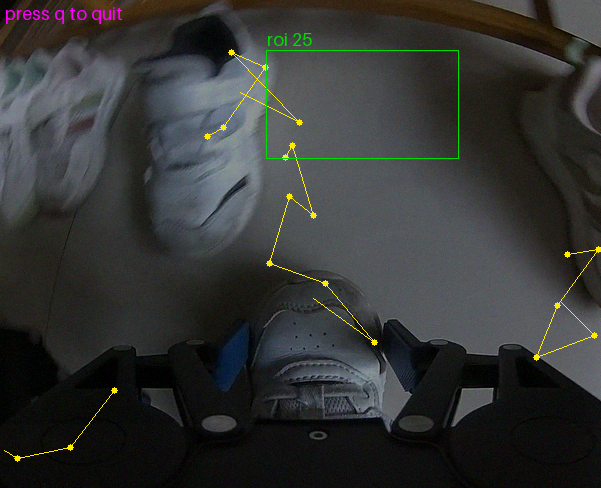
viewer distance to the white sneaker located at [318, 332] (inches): 5
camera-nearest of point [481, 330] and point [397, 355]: point [397, 355]
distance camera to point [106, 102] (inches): 9
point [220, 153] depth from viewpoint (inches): 7
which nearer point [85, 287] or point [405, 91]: point [405, 91]
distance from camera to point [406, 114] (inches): 8
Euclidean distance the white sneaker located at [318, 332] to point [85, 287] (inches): 9
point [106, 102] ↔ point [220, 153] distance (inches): 6
